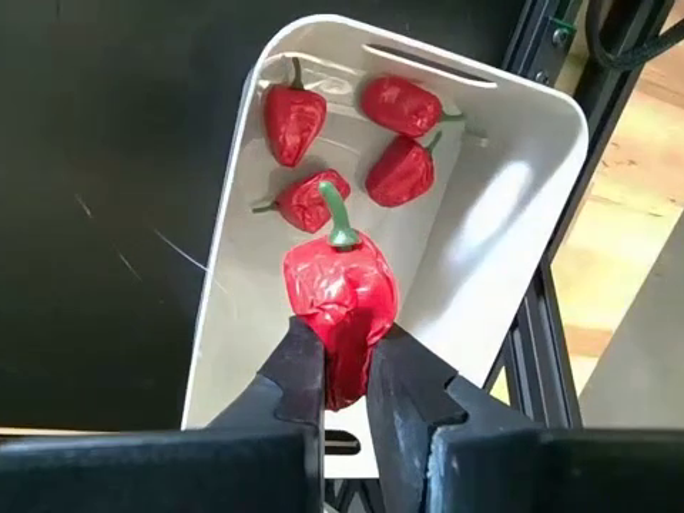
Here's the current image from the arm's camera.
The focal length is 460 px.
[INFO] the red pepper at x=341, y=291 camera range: 0.094 m
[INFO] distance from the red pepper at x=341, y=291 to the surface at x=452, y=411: 0.036 m
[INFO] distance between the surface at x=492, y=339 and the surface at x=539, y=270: 0.041 m
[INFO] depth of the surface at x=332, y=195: 0.122 m
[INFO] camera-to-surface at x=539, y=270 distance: 0.234 m
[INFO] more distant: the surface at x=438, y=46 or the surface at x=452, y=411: the surface at x=438, y=46
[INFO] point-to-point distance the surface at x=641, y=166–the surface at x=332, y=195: 0.286 m
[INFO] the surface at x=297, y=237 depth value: 0.261 m
